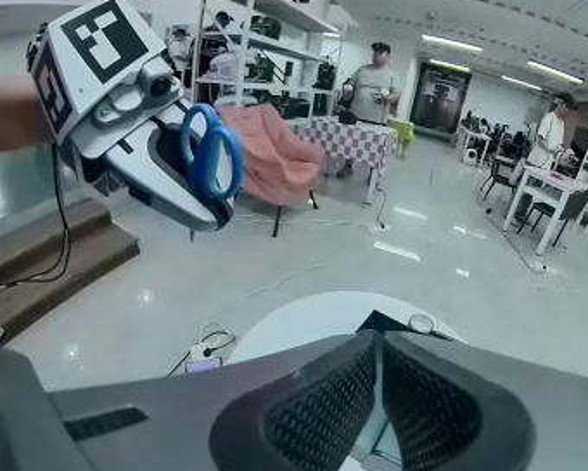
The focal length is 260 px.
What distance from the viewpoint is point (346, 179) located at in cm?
350.8

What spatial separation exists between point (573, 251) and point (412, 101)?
4.567 m

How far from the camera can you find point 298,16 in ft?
8.448

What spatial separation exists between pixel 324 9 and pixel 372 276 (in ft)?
13.664

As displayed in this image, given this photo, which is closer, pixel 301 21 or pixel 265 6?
pixel 265 6

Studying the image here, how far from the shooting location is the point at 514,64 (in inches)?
136.73

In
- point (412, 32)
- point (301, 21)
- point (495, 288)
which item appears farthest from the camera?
point (412, 32)

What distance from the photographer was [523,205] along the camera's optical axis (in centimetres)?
245.7

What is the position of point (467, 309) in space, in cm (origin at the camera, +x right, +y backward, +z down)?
(116.1, -152.9, 55.8)

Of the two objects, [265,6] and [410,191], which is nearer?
[265,6]

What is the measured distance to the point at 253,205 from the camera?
2.682 m

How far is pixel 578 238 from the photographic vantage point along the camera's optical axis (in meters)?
2.348

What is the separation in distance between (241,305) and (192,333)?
0.315m

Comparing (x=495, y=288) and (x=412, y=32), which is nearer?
(x=495, y=288)

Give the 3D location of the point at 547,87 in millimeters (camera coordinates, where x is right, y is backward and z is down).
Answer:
(5296, -3290, -3204)

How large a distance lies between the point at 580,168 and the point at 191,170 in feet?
22.886

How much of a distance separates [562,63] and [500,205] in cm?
399.8

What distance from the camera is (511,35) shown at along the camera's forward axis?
2.891 m

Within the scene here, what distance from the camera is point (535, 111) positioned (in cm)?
364.6

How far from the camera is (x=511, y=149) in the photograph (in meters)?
4.058

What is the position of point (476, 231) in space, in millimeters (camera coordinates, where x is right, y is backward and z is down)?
(2022, -2457, 0)

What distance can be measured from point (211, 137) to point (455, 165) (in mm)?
6163

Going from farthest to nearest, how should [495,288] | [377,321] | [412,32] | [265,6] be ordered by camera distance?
[412,32] → [265,6] → [495,288] → [377,321]
